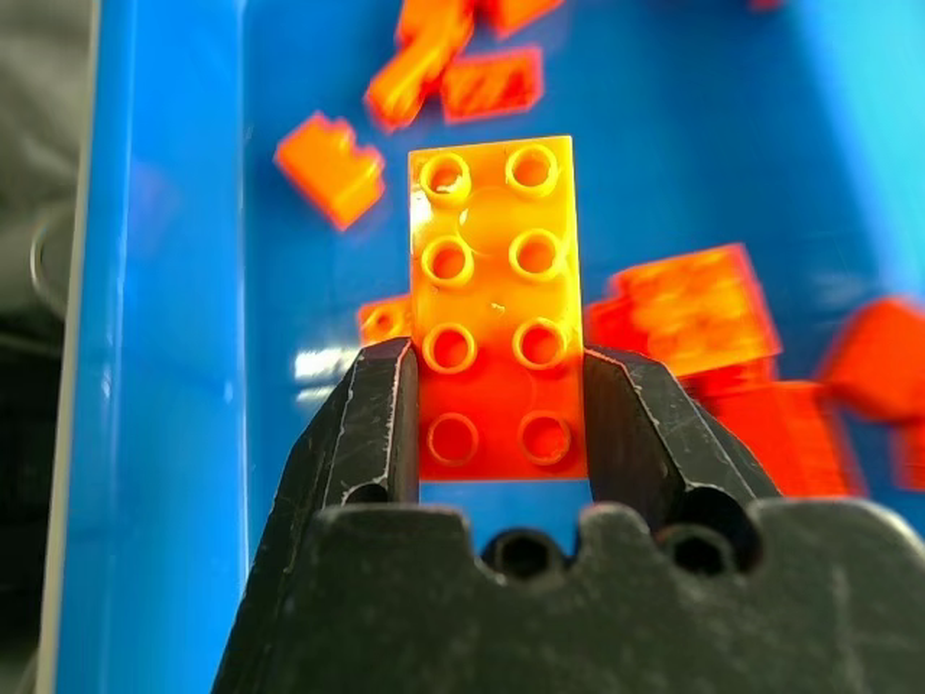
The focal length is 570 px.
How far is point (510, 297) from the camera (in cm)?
10.0
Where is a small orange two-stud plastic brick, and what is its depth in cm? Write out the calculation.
Pixel: (320, 158)
Edges: (296, 128), (372, 204)
Span in the image = √((372 - 296)² + (204 - 128)²) = 107 px
Actual span ≈ 3.7 cm
Distance from the camera = focal length × actual span / span in the image = 570 × 3.7 / 107 = 19.7 cm
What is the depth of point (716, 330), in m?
0.135
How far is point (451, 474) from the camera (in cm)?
9.7
